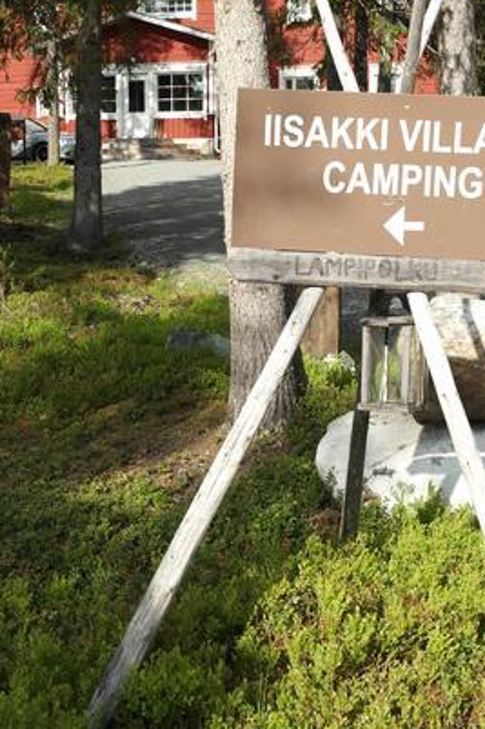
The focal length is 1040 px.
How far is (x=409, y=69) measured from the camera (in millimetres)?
4781

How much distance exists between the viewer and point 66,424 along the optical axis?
798 centimetres

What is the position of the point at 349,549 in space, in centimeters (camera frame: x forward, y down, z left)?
(547, 96, -56)

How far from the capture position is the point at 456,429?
4.29m

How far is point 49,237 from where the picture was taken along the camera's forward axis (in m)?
16.1

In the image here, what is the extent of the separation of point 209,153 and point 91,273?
2359cm

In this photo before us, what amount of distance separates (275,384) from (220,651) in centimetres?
124

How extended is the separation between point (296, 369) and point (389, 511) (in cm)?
199

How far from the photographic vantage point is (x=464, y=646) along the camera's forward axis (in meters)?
4.81

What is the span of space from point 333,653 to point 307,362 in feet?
14.4

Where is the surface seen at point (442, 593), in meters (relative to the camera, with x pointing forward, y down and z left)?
(5.08, 1.10, -0.97)

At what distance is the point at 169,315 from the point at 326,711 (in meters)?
6.99

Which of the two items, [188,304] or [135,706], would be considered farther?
[188,304]

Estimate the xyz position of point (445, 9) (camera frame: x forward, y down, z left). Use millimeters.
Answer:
(9484, -3314, -1905)

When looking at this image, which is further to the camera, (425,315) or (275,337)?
(275,337)

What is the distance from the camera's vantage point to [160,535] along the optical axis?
234 inches

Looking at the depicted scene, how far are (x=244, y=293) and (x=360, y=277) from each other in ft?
9.82

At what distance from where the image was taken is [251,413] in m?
4.36

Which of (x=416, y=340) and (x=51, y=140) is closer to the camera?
(x=416, y=340)

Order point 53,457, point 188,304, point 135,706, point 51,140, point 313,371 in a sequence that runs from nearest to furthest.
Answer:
1. point 135,706
2. point 53,457
3. point 313,371
4. point 188,304
5. point 51,140

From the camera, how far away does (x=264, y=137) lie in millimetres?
4435

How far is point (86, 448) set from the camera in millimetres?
7492

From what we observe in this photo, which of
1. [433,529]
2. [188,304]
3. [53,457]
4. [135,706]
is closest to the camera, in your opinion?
[135,706]
